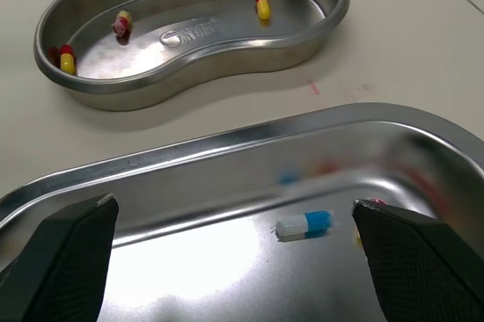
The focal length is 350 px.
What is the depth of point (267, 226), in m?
0.15
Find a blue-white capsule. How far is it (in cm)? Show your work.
Position in the image: (304, 225)
Edges: (276, 228), (332, 219)
Apparent size = sqrt((332 - 276)^2 + (228 - 219)^2) = 57 px
Real size: about 2.4 cm
Distance = focal length * real size / apparent size = 350 * 2.4 / 57 = 14.7 cm
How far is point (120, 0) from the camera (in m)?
0.23
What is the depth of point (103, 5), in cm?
22.8
